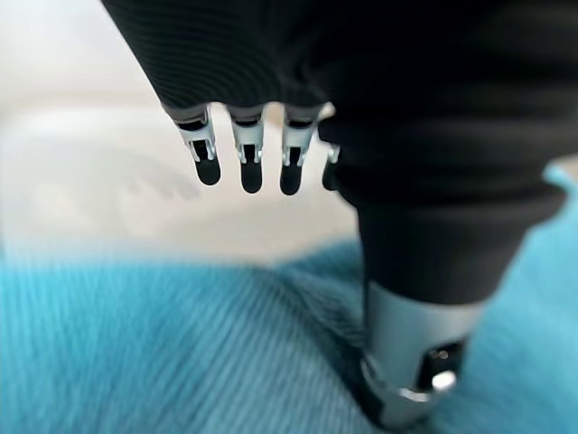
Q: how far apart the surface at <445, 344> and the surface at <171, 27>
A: roughly 105 millimetres
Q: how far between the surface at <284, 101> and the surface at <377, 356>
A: roughly 85 millimetres
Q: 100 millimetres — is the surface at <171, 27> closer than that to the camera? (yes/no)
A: yes
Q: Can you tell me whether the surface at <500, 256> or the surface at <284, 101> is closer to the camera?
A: the surface at <500, 256>
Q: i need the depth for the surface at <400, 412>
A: roughly 86 millimetres
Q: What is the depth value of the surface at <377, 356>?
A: roughly 88 millimetres
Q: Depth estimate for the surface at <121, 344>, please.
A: roughly 100 millimetres
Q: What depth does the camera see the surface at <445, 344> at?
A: roughly 82 millimetres
